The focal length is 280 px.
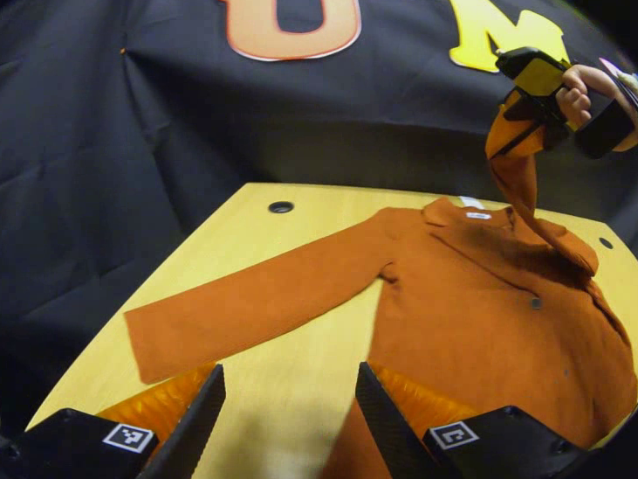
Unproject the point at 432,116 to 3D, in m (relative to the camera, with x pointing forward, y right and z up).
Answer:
(0.462, 0.223, 0.270)

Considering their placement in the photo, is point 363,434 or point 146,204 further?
point 146,204

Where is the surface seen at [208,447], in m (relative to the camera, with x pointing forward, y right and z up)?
(0.161, -0.091, -0.203)

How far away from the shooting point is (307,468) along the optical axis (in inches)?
5.98

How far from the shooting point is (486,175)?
20.66 inches

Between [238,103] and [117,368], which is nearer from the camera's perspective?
[117,368]

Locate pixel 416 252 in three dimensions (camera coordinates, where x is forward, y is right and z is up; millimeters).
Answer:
(415, 152, -20)

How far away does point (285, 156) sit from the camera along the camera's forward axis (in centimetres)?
59.6

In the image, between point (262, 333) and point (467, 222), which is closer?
point (262, 333)

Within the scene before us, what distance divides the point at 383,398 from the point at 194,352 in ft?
0.764

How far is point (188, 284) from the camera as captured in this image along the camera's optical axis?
1.177ft

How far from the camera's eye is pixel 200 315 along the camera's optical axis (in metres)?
0.304

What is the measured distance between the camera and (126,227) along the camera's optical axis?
0.588m

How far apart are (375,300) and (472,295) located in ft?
0.444

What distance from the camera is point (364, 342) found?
0.910 feet

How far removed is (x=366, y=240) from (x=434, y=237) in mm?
122

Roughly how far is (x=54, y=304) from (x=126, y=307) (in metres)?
0.501

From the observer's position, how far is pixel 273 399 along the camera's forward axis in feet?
0.707

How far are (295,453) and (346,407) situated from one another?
2.63 inches

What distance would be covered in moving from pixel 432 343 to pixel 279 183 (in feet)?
1.744

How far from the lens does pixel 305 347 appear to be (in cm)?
27.2

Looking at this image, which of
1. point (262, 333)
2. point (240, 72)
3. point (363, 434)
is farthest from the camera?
point (240, 72)

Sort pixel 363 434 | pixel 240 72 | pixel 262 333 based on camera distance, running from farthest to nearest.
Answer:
pixel 240 72 → pixel 262 333 → pixel 363 434
